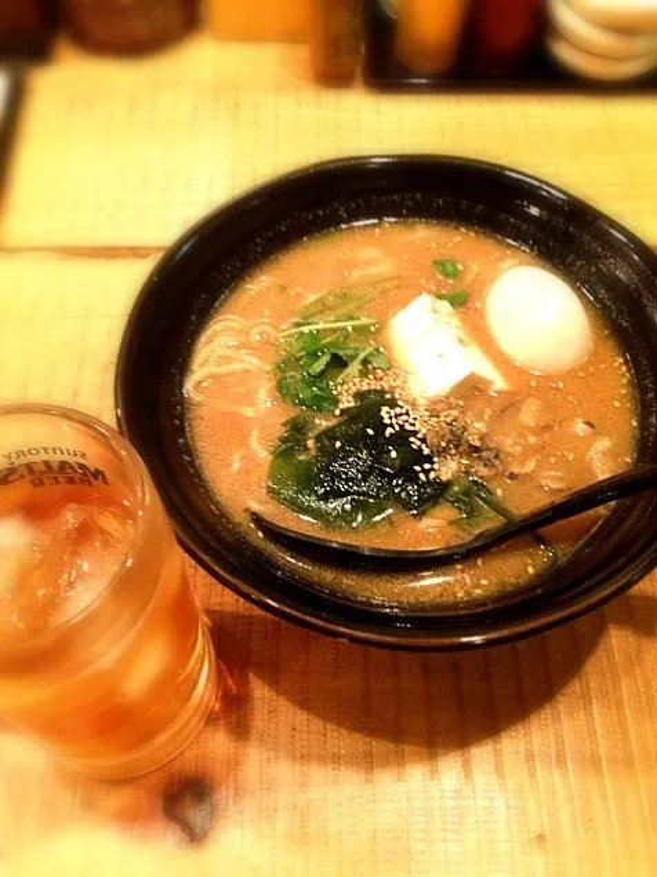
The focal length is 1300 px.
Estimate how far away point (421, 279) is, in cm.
57.1
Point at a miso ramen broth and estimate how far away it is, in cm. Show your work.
Pixel: (409, 404)
Edge pixels: (189, 379), (636, 425)
Span in the image = √((636 - 189)² + (425 - 379)²) = 449 px
Physical span ≈ 18.3 cm
Depth = focal length × physical span / span in the image = 1300 × 18.3 / 449 = 53.0 cm
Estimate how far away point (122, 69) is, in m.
0.686
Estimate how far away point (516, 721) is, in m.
0.466
